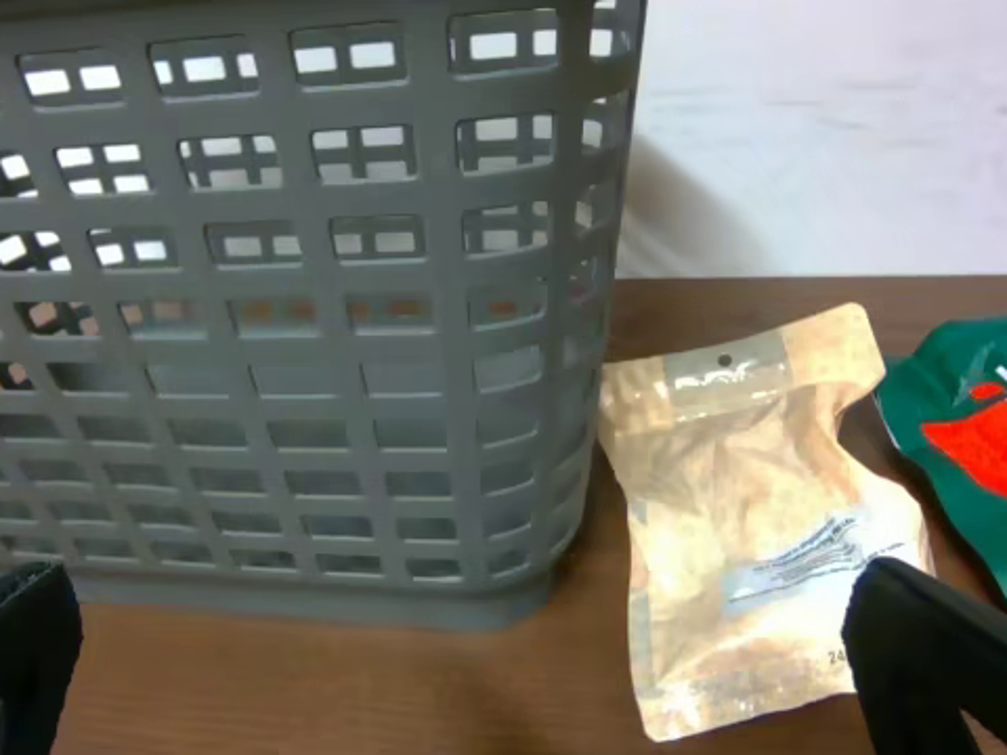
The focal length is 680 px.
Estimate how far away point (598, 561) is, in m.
0.327
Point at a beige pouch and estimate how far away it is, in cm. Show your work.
Position in the image: (766, 516)
Edge pixels: (633, 553), (901, 486)
Size in the image = √((901 − 633)² + (553 − 486)²) = 276 px
True size ≈ 11.0 cm
Depth = focal length × true size ÷ size in the image = 680 × 11.0 ÷ 276 = 27.1 cm
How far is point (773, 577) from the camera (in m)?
0.270
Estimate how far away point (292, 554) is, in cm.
26.8
